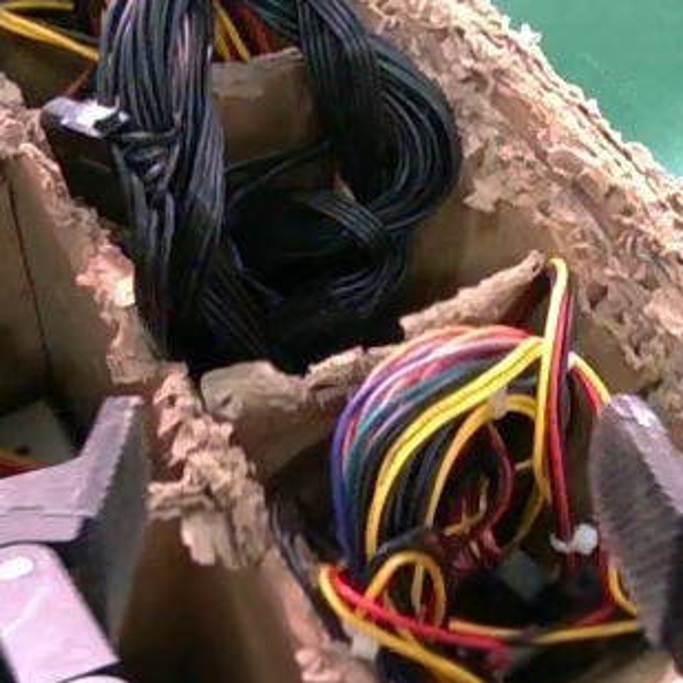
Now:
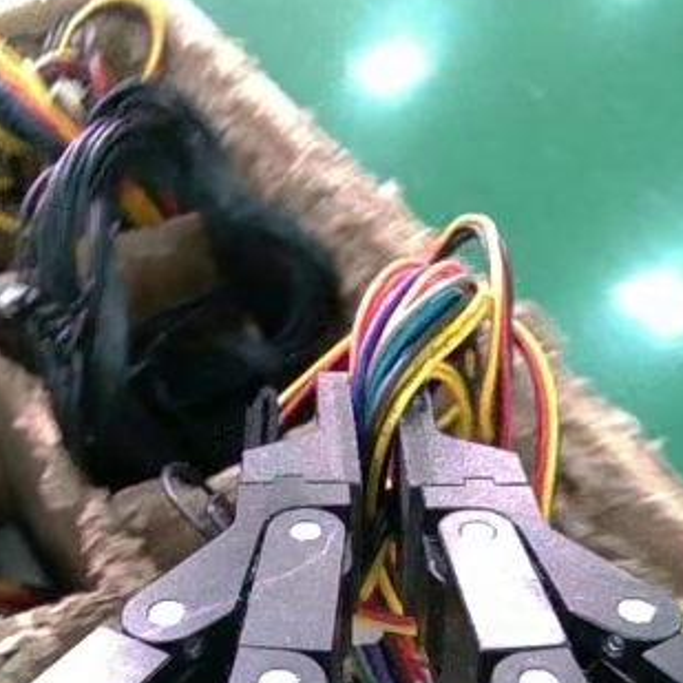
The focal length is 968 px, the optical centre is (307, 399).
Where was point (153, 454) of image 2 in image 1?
[242, 329]
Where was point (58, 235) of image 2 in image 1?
[150, 50]
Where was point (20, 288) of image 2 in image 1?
[105, 109]
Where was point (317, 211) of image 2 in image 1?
[438, 55]
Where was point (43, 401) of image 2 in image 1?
[113, 254]
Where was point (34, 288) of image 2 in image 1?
[121, 111]
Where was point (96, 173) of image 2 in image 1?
out of view
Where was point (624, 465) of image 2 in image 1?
out of view
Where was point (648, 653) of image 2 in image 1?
on the gripper
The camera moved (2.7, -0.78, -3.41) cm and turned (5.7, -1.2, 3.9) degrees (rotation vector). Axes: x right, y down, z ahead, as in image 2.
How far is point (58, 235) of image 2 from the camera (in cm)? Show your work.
Match in image 1: (150, 50)
Lens distortion: small
Corrected for the turn = (150, 50) rotated by (-5.7, 1.2, -3.9) degrees = (156, 167)
Disparity in x = 156 - 58 = 98 px
Pixels from centre = 156 - 307 = -151 px
Depth = (focal length * move right - pixels from centre * move ahead) / disparity = (968 * 2.7 - (-151) * (-3.41)) / 98 = (2613.6 - 514.91) / 98 = 2098.69 / 98 = 21.4 cm
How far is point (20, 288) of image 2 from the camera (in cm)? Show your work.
Match in image 1: (105, 109)
Lens distortion: small
Corrected for the turn = (105, 109) rotated by (-5.7, 1.2, -3.9) degrees = (115, 225)
Disparity in x = 115 - 20 = 95 px
Pixels from centre = 115 - 307 = -192 px
Depth = (focal length * move right - pixels from centre * move ahead) / disparity = (968 * 2.7 - (-192) * (-3.41)) / 95 = (2613.6 - 654.72) / 95 = 1958.88 / 95 = 20.6 cm
